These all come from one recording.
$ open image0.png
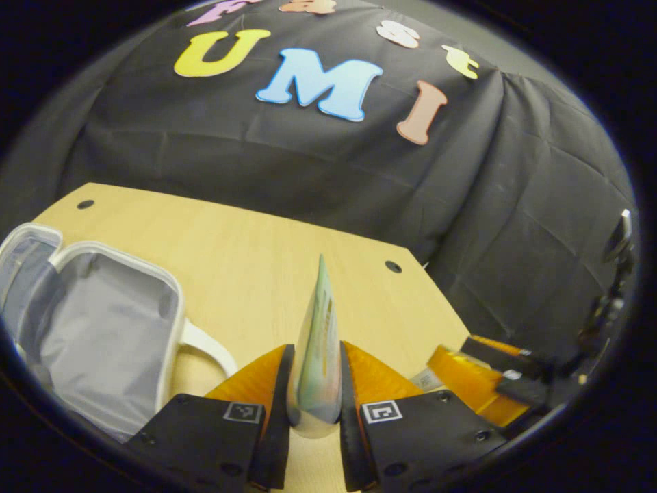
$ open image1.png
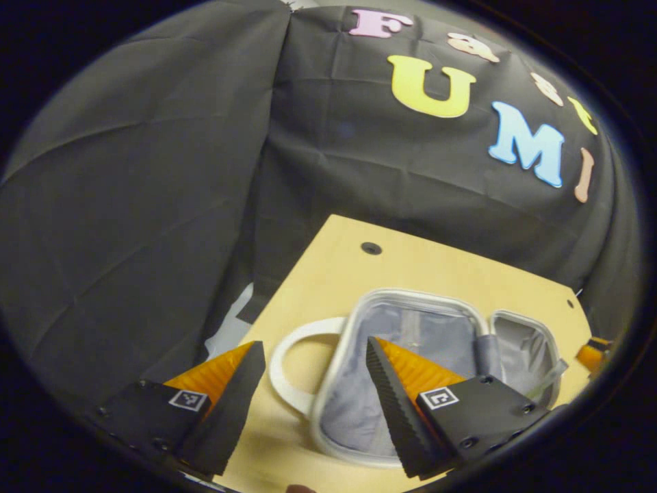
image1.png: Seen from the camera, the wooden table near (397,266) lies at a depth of 534 mm.
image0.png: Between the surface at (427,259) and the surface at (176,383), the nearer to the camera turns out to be the surface at (176,383).
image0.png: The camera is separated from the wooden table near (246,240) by 497 mm.
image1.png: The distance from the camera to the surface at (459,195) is 760 mm.
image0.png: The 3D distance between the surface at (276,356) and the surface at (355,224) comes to 853 mm.
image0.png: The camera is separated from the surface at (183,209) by 511 mm.
